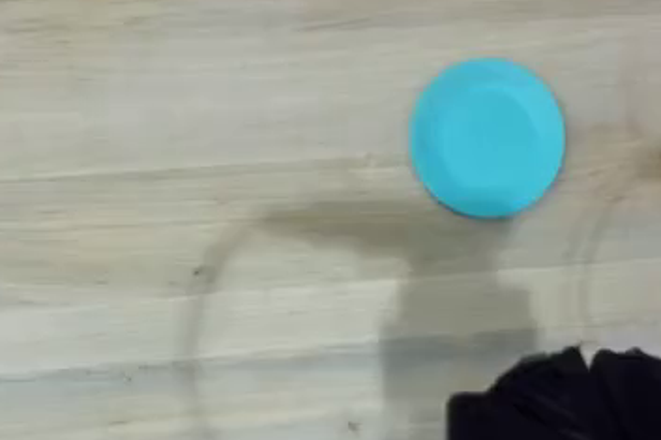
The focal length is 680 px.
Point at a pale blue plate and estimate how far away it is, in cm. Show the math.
Position in the image: (485, 124)
Opposite edges: (487, 58), (487, 218)
Size in pixels = 218 − 58 = 160 px
Physical size ≈ 11.6 cm
Depth = focal length × physical size ÷ size in pixels = 680 × 11.6 ÷ 160 = 49.3 cm
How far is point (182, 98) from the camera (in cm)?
49.0
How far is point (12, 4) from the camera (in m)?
0.47
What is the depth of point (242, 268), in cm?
50.4
